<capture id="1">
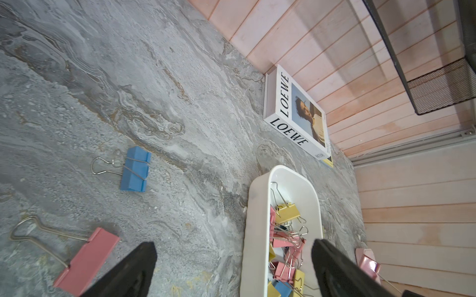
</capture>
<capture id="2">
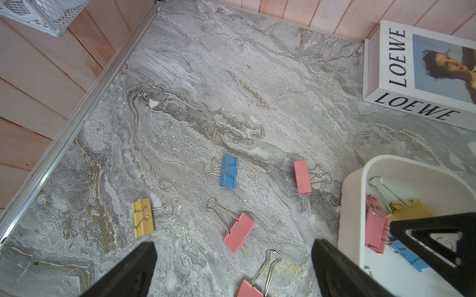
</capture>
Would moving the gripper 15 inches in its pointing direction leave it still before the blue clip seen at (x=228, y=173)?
no
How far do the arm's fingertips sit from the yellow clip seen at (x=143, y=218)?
8.2 inches
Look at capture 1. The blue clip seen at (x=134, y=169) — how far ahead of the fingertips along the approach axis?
4.3 inches
